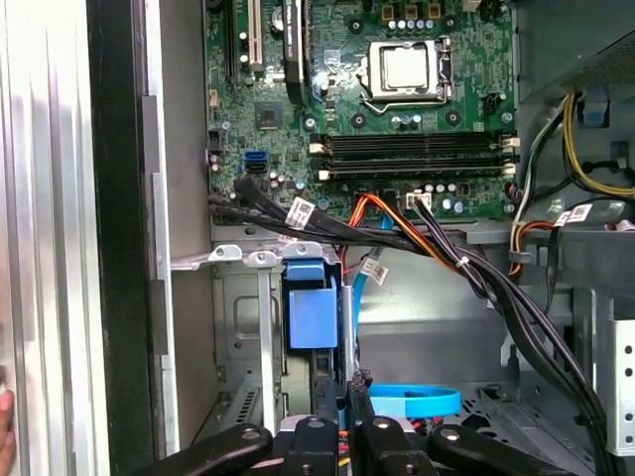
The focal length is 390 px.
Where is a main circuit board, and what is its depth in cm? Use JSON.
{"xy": [263, 136], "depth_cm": 31.2}
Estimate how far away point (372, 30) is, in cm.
31.2
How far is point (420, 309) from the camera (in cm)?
33.6
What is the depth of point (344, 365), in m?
0.184
